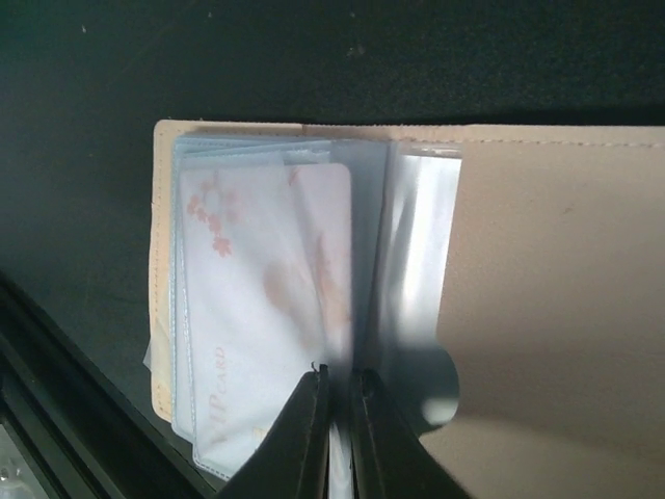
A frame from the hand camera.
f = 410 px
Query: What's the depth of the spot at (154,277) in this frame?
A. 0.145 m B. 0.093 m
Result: A
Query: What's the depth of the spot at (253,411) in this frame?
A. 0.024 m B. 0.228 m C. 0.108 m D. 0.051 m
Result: C
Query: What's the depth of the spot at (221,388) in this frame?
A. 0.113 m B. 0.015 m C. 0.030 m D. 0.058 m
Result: A
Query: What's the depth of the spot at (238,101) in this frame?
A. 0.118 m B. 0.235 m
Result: A
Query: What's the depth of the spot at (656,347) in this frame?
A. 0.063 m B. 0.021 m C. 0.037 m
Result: A
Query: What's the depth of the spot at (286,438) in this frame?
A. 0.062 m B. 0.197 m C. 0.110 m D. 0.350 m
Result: A
